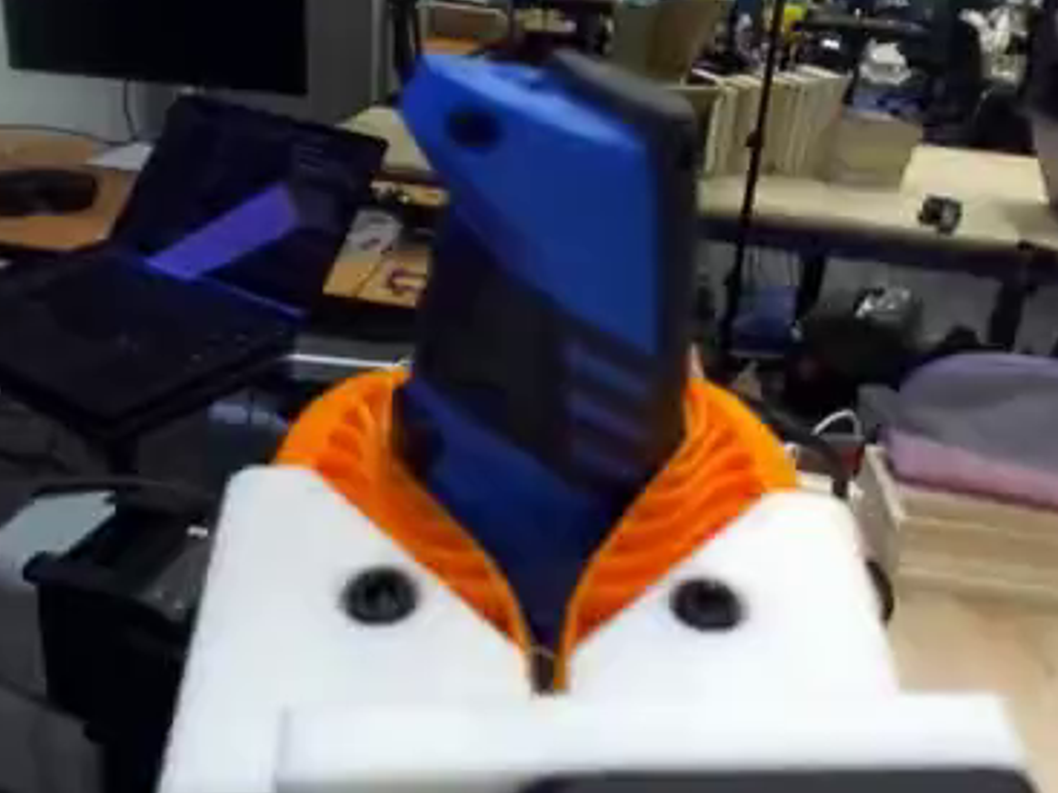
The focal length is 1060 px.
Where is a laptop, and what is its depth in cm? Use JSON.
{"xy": [119, 330], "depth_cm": 97.2}
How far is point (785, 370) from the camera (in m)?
2.33
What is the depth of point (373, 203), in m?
1.69
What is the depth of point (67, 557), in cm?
36.6
